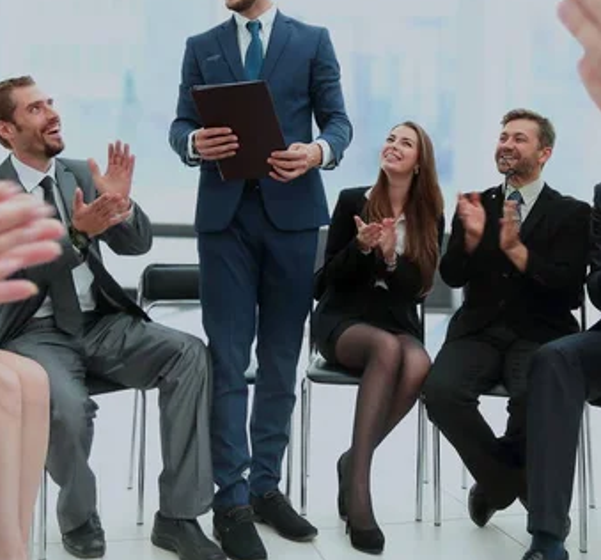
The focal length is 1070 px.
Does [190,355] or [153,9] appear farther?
[153,9]

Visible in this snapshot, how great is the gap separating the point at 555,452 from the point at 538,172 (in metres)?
1.05

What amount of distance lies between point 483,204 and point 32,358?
5.09 ft

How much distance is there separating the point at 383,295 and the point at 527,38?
14.2 feet

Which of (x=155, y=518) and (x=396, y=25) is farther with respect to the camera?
(x=396, y=25)

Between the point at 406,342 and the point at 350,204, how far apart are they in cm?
54

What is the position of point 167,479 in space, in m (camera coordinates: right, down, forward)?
(-0.39, 0.59, 3.25)

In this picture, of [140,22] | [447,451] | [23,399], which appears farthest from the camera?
[140,22]

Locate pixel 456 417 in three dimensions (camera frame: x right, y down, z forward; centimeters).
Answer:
(47, 42, 325)

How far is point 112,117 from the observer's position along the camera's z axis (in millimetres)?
7300

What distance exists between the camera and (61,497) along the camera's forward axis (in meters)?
3.21

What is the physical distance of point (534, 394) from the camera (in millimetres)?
3002

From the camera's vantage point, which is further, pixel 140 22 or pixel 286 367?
pixel 140 22

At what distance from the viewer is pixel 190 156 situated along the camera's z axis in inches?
131

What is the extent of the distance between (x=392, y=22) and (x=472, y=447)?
4823mm

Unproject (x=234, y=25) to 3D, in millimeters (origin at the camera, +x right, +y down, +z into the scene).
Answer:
(-211, -819, 3439)

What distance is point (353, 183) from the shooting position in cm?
761

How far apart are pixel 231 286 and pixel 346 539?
0.85 m

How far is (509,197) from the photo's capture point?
11.8ft

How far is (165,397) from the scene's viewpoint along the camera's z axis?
10.8 feet

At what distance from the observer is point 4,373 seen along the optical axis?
9.02ft

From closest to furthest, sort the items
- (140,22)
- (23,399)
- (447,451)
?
(23,399) < (447,451) < (140,22)

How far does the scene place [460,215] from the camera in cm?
350
